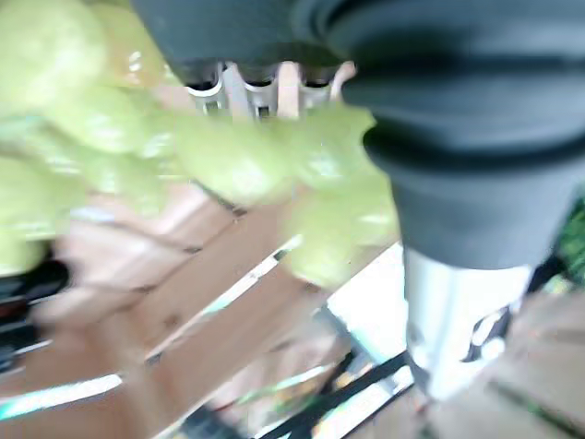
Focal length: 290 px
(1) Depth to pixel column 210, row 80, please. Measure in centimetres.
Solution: 12.3
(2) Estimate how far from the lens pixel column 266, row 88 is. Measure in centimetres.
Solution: 14.2
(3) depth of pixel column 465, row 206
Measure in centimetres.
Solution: 6.4
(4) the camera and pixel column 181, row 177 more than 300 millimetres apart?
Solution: nope
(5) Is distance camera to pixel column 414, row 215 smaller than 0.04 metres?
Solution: nope
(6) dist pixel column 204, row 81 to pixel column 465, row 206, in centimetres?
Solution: 10.9
